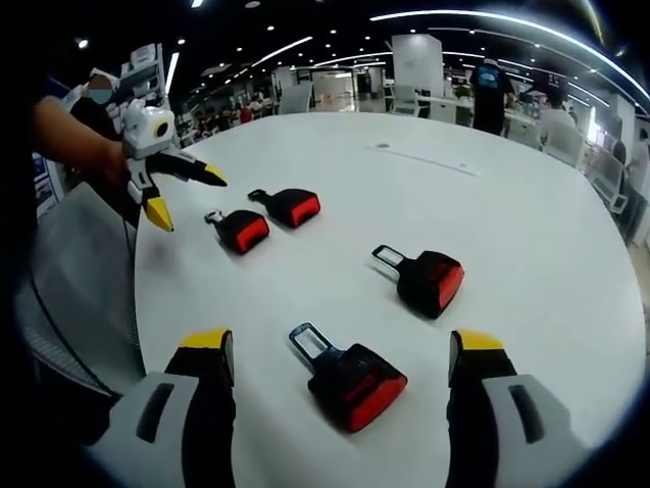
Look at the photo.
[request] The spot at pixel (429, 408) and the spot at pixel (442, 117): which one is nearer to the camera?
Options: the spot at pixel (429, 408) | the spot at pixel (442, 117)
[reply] the spot at pixel (429, 408)
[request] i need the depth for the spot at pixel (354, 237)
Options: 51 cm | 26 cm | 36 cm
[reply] 26 cm
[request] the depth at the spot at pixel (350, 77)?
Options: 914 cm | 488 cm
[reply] 488 cm
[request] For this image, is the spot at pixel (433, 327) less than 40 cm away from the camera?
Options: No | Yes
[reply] Yes
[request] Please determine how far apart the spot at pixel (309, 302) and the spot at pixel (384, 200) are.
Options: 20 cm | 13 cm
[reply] 20 cm
